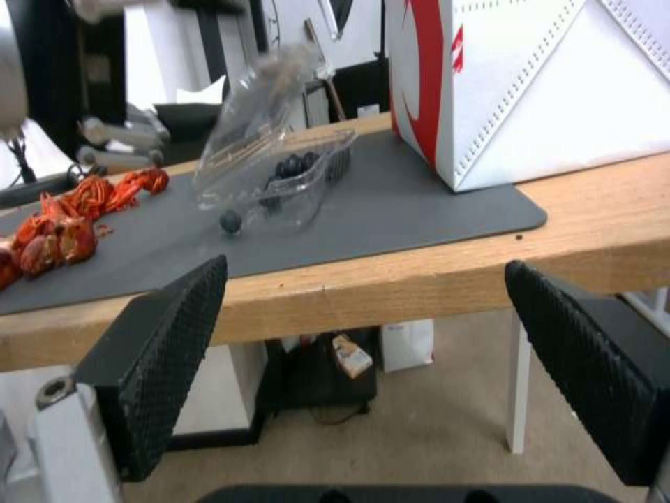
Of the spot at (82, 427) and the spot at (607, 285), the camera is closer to the spot at (82, 427).
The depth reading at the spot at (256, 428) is 112 cm.
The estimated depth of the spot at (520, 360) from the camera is 79 cm.
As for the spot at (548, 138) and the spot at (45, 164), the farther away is the spot at (45, 164).
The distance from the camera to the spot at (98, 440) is 6 cm.
